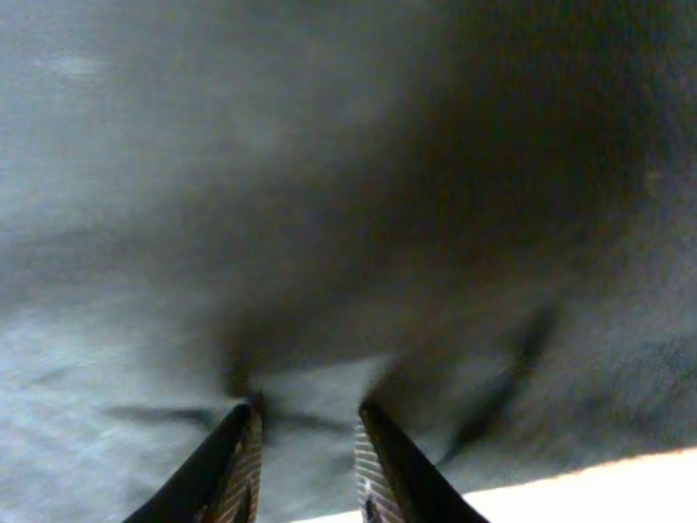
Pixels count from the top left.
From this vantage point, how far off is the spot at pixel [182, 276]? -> 8.3 cm
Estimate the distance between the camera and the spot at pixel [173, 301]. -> 8.7 cm
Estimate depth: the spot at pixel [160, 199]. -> 7.6 cm
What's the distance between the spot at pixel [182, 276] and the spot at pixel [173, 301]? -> 0.7 cm
